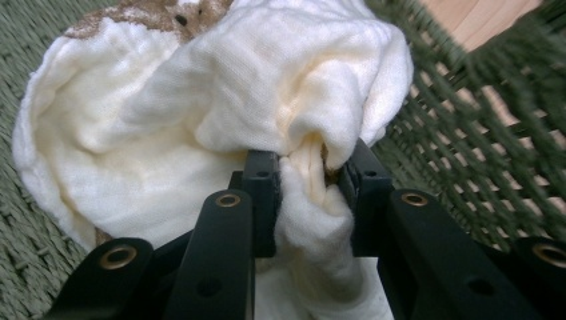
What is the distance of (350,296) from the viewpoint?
0.093 m

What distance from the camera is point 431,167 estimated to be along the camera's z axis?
0.159 metres

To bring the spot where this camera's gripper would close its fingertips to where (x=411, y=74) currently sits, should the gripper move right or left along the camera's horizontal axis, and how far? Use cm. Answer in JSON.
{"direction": "right", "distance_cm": 4.1}

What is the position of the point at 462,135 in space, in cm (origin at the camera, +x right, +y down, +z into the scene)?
(7.9, -1.1, 12.6)

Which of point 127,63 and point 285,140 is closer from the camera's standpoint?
point 285,140

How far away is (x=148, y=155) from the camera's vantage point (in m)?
0.123

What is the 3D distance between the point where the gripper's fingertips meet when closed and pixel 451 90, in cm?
6.6

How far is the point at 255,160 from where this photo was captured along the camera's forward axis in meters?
0.092

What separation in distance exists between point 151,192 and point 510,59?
0.449 ft

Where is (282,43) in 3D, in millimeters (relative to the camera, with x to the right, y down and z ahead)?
(0, -39, 96)

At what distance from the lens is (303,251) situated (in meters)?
0.084

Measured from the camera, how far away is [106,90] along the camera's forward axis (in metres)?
0.126

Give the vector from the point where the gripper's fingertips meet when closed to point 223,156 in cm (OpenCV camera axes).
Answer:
(-3.4, -0.3, 0.5)

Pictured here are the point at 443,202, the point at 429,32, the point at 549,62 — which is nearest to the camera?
the point at 549,62

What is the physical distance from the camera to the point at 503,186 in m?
0.123

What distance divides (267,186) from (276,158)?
17 mm

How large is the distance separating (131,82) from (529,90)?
0.151 meters

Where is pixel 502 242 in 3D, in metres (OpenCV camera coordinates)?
(0.110, 0.041, 0.144)

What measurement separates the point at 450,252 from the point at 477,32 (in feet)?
0.684

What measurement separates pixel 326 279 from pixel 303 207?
2.4 cm

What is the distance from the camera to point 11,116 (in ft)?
0.466

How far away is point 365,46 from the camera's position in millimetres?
100

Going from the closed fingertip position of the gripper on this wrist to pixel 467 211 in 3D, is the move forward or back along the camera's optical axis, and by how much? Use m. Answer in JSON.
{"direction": "forward", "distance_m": 0.042}

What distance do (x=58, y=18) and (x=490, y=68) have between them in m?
0.207

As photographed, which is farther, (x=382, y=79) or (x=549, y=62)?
(x=382, y=79)

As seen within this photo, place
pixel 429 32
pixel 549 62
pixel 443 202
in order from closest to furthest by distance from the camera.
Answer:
pixel 549 62
pixel 429 32
pixel 443 202

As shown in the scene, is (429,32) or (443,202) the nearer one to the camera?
(429,32)
